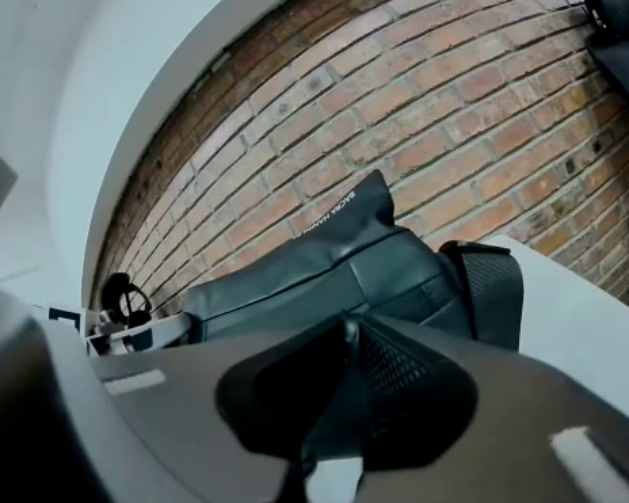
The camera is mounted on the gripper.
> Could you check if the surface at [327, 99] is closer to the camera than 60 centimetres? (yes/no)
Yes.
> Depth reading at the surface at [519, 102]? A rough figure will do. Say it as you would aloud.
Nineteen centimetres.
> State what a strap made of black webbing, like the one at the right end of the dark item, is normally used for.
It is normally used for fastening, holding or carrying something.
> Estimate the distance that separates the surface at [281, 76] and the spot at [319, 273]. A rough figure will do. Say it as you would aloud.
Forty-four centimetres.
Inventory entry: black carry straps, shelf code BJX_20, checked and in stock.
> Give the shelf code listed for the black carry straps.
The shelf code for the black carry straps is BJX_20.
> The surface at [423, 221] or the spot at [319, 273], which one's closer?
The spot at [319, 273].
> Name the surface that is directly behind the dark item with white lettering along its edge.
a brick wall
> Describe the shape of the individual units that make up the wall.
rectangular blocks
